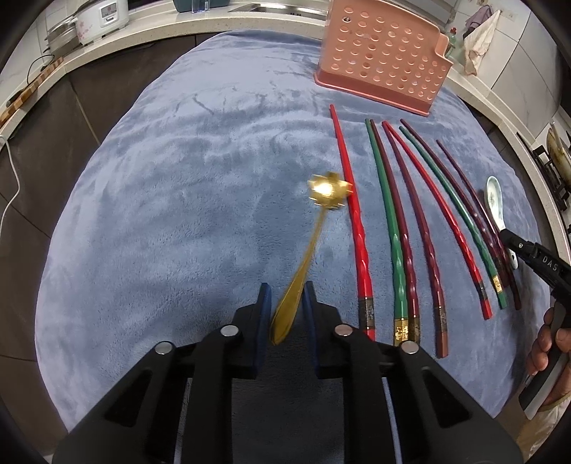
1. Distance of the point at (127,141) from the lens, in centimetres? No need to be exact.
about 16 centimetres
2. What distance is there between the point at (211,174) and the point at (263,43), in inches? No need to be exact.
about 15 inches
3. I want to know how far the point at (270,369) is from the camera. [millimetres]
about 102 millimetres
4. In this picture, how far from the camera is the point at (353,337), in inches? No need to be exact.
about 3 inches
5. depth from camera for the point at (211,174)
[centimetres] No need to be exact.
about 15 centimetres
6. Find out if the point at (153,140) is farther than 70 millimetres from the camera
yes
